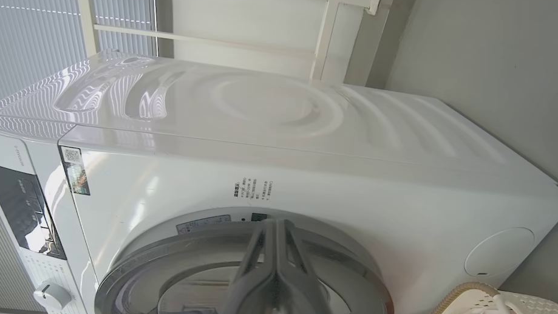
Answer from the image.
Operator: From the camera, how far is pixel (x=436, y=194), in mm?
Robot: Somewhere near 408 millimeters.
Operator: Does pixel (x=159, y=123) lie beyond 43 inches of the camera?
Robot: Nope
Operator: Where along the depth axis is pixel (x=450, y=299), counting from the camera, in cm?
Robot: That's 47.1 centimeters.
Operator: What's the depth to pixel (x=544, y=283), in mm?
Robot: Close to 461 millimeters.
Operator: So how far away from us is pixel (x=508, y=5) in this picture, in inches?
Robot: Approximately 25.9 inches.
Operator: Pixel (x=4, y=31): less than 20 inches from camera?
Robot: Nope
